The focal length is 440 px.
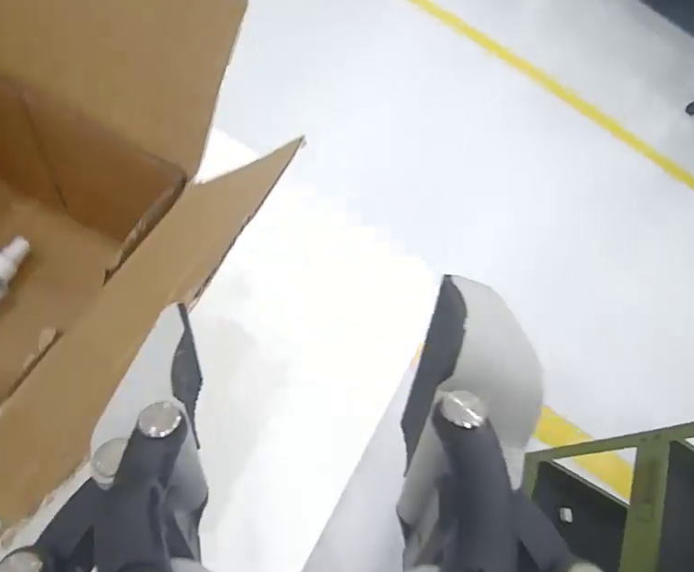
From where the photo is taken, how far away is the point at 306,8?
172.6 centimetres

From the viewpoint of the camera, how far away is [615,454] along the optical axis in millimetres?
1186

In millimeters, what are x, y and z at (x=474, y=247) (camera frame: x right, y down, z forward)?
(401, -121, 1434)

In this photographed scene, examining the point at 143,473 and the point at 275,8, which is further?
the point at 275,8

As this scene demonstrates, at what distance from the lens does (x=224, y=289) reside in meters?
0.47

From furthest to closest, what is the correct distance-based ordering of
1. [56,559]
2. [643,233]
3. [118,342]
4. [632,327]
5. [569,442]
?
[643,233], [632,327], [569,442], [118,342], [56,559]

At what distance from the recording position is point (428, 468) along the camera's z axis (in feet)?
0.27

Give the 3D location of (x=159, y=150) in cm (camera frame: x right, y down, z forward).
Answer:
(-14.1, -10.1, 32.3)

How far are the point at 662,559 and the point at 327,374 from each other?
678mm

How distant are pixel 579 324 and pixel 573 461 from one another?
1.536 feet

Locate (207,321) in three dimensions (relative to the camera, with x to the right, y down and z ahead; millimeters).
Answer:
(-146, 37, 448)

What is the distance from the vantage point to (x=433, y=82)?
5.777 ft

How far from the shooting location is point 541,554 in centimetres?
6.8

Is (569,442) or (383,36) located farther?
(383,36)

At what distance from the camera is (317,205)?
0.55 meters

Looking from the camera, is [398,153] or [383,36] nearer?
[398,153]

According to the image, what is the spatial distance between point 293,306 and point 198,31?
0.915 ft

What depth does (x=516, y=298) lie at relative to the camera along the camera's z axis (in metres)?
1.39

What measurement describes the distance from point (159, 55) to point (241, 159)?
0.26 metres

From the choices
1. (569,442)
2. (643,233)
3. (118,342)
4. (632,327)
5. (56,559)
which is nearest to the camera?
(56,559)

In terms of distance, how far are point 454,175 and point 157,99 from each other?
137.7 cm

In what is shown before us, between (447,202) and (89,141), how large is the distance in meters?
1.28

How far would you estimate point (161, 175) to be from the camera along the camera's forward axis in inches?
13.01
